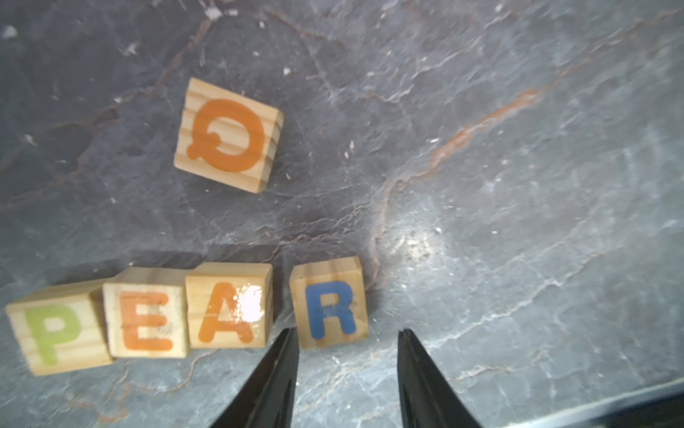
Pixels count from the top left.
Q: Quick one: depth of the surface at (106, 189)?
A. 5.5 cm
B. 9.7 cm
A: B
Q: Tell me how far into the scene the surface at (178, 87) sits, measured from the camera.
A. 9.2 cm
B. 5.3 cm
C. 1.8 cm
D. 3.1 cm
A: A
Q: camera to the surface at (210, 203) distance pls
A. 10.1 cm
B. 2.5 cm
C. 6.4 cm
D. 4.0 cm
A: A
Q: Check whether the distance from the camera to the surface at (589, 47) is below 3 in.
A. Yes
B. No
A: B
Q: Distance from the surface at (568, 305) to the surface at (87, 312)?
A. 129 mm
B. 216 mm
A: B
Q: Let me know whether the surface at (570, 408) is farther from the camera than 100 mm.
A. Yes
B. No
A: A
